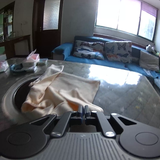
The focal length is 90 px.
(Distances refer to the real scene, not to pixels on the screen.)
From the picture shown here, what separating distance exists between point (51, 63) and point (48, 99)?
361 millimetres

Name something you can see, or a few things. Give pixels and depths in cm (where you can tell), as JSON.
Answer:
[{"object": "cream garment", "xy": [70, 86], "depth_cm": 39.4}, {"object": "glass-topped table", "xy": [126, 96]}, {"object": "blue tray", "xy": [25, 66], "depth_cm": 50.2}, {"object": "dark round inset", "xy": [20, 93], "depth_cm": 32.9}]

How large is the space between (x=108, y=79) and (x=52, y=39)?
7.723 feet

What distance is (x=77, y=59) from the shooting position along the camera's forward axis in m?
1.571

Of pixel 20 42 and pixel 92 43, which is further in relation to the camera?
pixel 20 42

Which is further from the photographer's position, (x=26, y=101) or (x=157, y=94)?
(x=157, y=94)

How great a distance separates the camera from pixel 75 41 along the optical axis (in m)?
1.915

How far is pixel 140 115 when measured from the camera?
0.873ft

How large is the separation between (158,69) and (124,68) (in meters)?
1.004

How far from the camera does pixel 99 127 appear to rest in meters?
0.066

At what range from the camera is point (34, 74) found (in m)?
0.465

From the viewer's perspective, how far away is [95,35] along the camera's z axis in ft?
6.988

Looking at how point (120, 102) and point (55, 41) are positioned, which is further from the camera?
point (55, 41)

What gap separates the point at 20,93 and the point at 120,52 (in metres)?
1.936

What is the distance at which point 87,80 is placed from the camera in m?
0.439

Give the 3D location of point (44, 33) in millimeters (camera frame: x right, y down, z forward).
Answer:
(-1026, -1358, 2255)

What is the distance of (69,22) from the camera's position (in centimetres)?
184.5

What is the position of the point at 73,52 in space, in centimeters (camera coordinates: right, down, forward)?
(-13.0, -56.7, 181.1)
